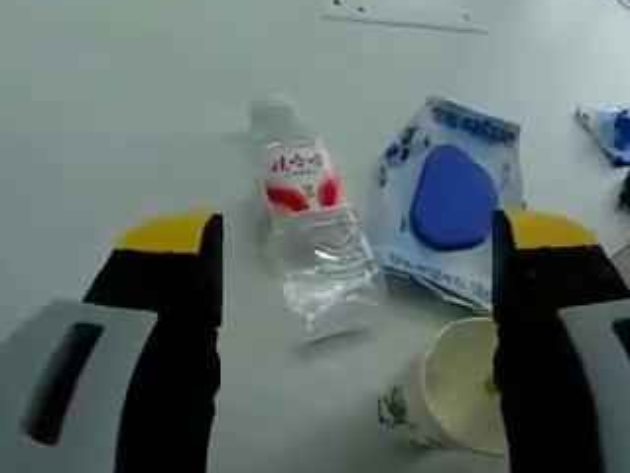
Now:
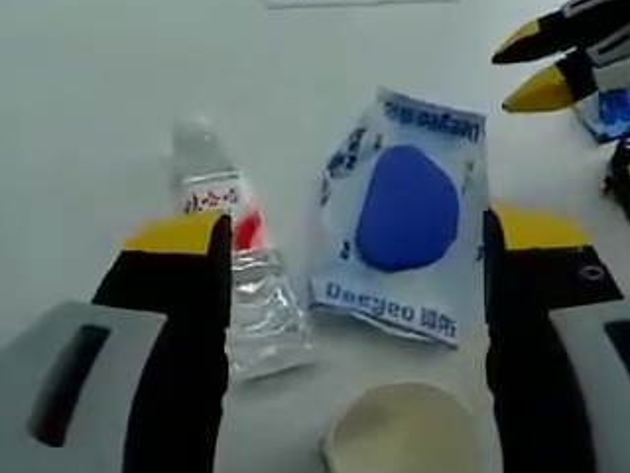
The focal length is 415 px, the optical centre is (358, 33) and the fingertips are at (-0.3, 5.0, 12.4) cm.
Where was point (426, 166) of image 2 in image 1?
[469, 164]
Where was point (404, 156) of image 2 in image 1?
[449, 154]
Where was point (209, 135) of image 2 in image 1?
[287, 109]
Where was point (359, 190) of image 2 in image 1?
[412, 178]
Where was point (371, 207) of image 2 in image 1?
[422, 194]
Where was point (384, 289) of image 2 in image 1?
[437, 263]
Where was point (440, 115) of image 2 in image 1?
[481, 122]
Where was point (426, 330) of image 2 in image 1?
[475, 299]
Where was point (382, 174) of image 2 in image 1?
[431, 167]
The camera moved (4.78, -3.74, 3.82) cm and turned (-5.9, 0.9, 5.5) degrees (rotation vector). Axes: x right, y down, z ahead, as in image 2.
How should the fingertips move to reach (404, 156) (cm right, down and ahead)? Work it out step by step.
Match in image 1: (449, 154)
Lens distortion: small
With the camera's turn undone = (449, 154) rotated by (5.9, -0.9, -5.5) degrees = (449, 100)
Parallax in y = 100 - 156 = -56 px
Pixels from centre = 100 - 33 = 67 px
Depth = (focal length × move down - pixels from centre × move ahead) / parallax = (415 × (-3.74) - 67 × 3.82) / (-56) = (-1552.1 - 255.94) / (-56) = -1808.04 / (-56) = 32.3 cm
Right of the camera ≈ 3.7 cm
Down from the camera ≈ 9.9 cm
From the fingertips = (right, down, depth) - fingertips = (3.7, 9.9, 32.3) - (-0.3, 5.0, 12.4) = (4.0, 4.9, 19.9) cm
Between the fingers? no
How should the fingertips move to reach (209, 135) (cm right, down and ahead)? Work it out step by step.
Match in image 1: (287, 109)
Lens distortion: too large to triangulate
Depth by eye ≈ 25.8 cm
Right of the camera ≈ -9.9 cm
Down from the camera ≈ 6.8 cm
From the fingertips = (right, down, depth) - fingertips = (-9.9, 6.8, 25.8) - (-0.3, 5.0, 12.4) = (-9.6, 1.8, 13.4) cm
Between the fingers? no
